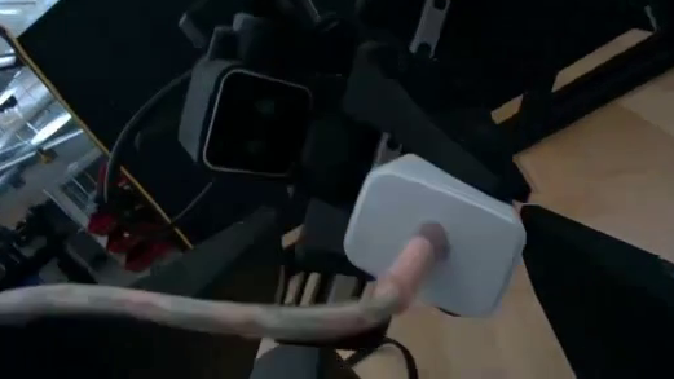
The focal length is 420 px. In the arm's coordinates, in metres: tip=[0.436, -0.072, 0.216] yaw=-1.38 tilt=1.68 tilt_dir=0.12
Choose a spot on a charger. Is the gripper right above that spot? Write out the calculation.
Charger: at (435, 238)
Where the gripper would land: (398, 223)
Gap right in the picture ≈ 0.006 m
Gap up in the picture ≈ -0.009 m
Picture right, in the arm's axes = (cos(yaw), sin(yaw)) = (cos(-1.38), sin(-1.38)) = (0.190, -0.982)
Picture up, in the arm's axes = (-sin(yaw), cos(yaw)) = (0.982, 0.190)
Move = gap right * picture right + gap up * picture up = 0.006 * (0.190, -0.982) + (-0.009) * (0.982, 0.190) = (-0.008, -0.008) m
Goal = tip + move = (0.436, -0.072) + (-0.008, -0.008) = (0.428, -0.080) m
Distance to move = sqrt((-0.008)^2 + (-0.008)^2) = 0.011 m
Lined up (within 0.02 m)? 0.011 < 0.02, so yes
